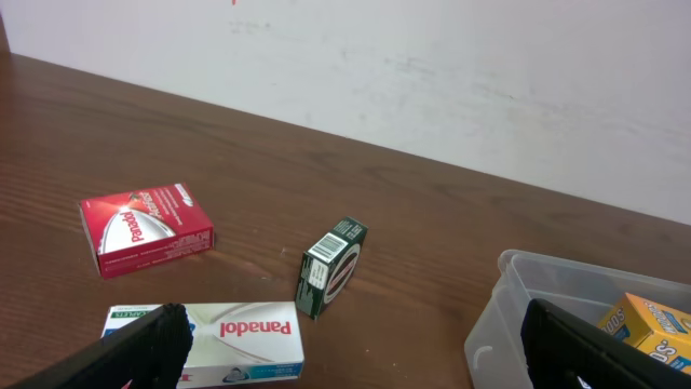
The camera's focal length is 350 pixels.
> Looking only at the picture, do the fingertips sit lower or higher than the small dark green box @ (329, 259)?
In the picture, the fingertips appear lower than the small dark green box @ (329, 259).
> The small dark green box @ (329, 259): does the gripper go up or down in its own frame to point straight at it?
Move the gripper down.
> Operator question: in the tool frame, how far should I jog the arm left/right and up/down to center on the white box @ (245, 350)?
Move the gripper 6.5 cm left and 11.6 cm down.
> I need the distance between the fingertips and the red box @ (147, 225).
I'd put it at 25.5 cm.
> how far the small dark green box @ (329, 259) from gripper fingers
About 16.5 cm.
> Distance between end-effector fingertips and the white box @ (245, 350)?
About 15.9 cm from the white box @ (245, 350).
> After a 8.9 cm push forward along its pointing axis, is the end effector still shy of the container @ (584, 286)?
yes
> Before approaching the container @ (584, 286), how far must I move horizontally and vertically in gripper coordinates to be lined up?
It's 18.7 cm right and 11.4 cm down.
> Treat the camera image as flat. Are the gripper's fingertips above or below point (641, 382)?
In the camera image, the gripper's fingertips are above point (641, 382).
